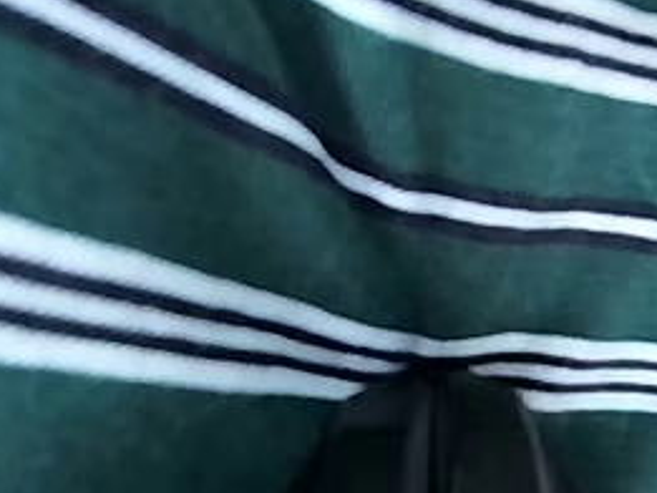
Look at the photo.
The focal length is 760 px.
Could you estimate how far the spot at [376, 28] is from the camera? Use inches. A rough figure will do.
Relative to the camera, the spot at [376, 28] sits at a depth of 4 in.
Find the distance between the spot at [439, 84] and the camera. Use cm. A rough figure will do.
Along the camera's viewing axis, the spot at [439, 84] is 9 cm out.
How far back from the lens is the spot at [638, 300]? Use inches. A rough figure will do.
From the viewpoint of this photo, the spot at [638, 300] is 4 in away.
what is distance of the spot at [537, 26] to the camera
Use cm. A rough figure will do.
Looking through the camera, the spot at [537, 26] is about 10 cm away.
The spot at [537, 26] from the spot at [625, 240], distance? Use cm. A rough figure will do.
The straight-line distance between the spot at [537, 26] and the spot at [625, 240] is 3 cm.
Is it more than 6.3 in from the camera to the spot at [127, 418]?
no
